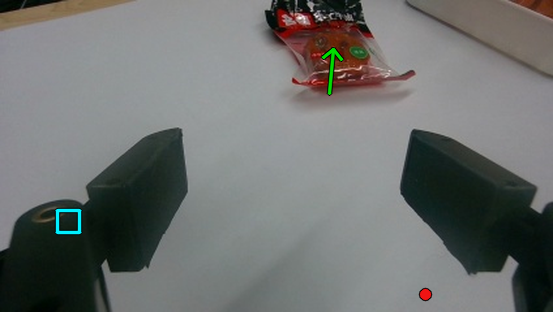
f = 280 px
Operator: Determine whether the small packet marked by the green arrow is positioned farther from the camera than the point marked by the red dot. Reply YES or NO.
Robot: YES.
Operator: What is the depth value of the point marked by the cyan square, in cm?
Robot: It's about 6.1 cm away.
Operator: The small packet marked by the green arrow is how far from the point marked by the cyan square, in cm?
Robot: 24.8 cm or so.
